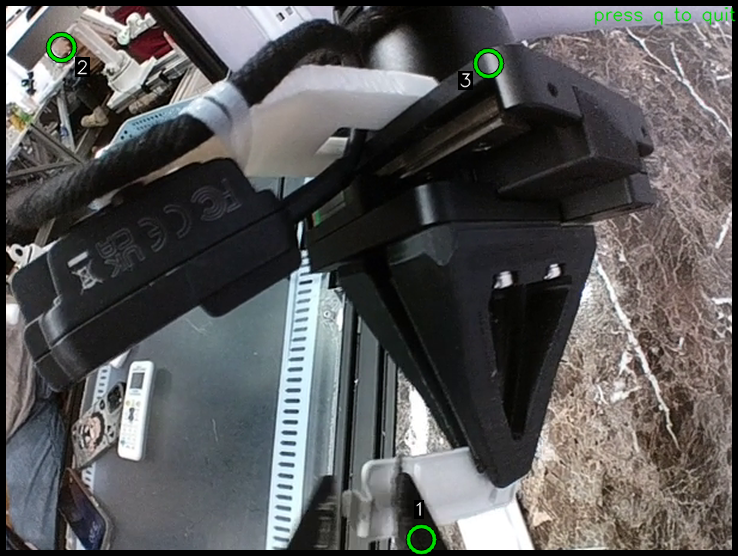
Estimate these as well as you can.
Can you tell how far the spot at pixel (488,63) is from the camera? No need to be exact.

63 mm

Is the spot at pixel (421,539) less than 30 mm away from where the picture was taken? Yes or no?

no

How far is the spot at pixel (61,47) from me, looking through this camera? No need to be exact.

2270 mm

